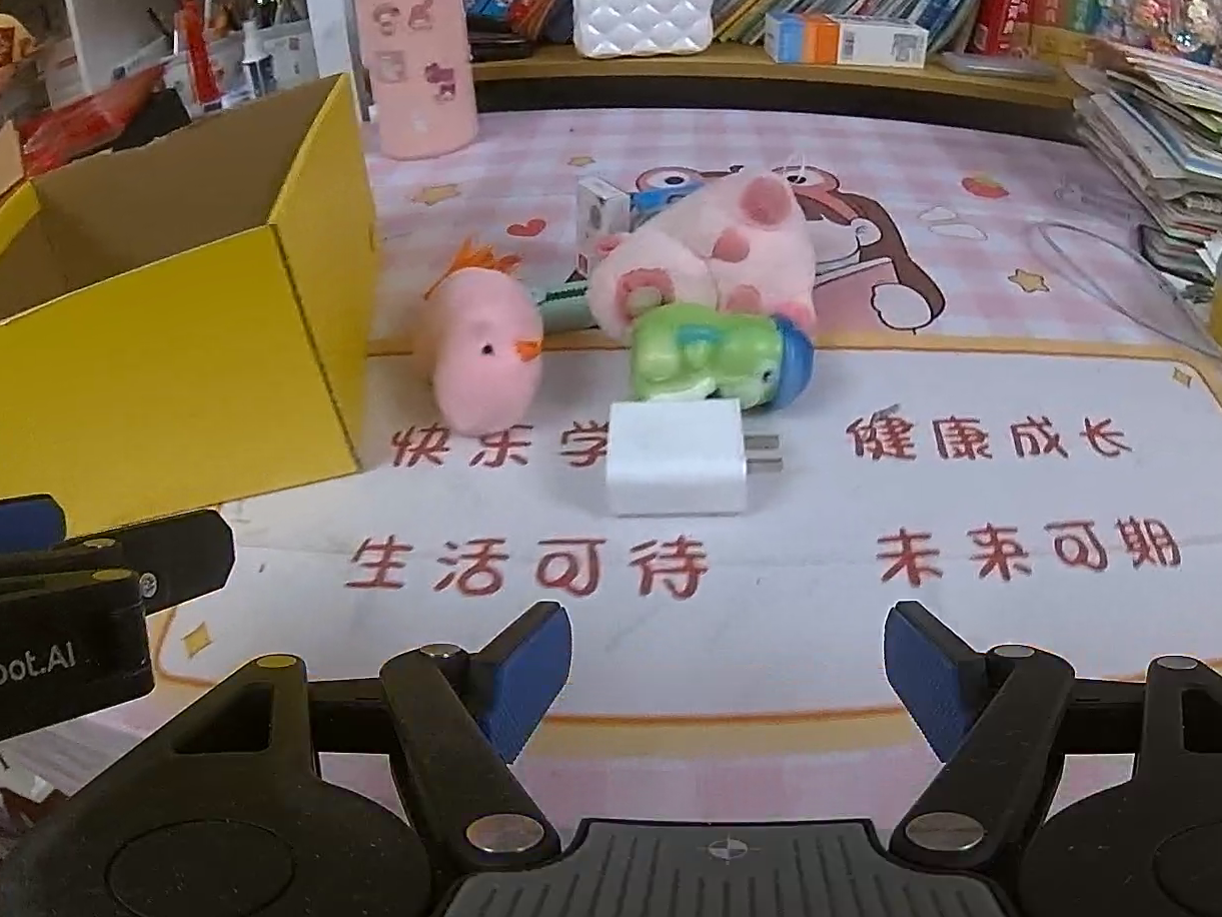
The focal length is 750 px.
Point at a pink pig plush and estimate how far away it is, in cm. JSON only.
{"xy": [721, 253], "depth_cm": 31.4}
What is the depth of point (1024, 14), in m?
0.638
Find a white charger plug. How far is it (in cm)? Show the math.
Position in the image: (676, 464)
Endpoints: (690, 400), (694, 514)
Apparent span = √((694 − 690)² + (514 − 400)²) = 114 px
Actual span ≈ 4.4 cm
Distance from the camera = focal length × actual span ÷ apparent span = 750 × 4.4 ÷ 114 = 28.9 cm
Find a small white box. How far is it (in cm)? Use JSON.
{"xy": [605, 208], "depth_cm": 35.8}
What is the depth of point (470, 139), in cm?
55.6
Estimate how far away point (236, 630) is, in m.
0.229
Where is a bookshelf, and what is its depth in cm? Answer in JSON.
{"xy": [801, 63], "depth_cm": 61.0}
